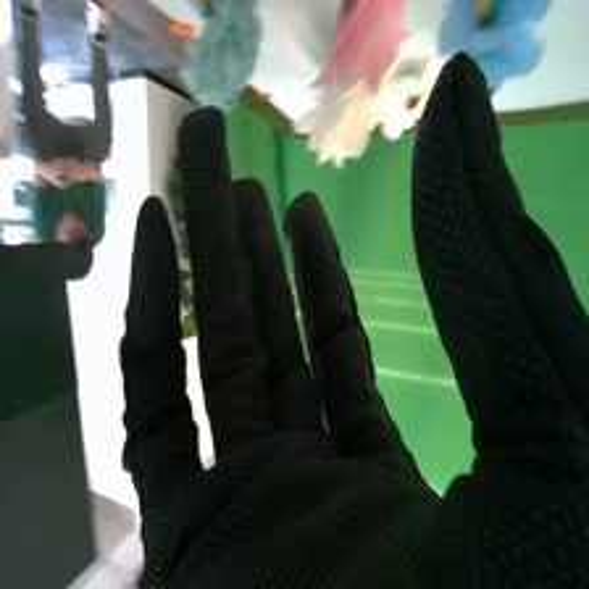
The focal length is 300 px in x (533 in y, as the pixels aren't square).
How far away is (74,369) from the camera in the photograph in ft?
1.638

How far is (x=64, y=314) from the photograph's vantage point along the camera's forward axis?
1.587 feet

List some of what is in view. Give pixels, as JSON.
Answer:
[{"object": "pink flower", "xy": [358, 51]}]

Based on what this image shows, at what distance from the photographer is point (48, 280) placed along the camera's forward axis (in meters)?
0.464
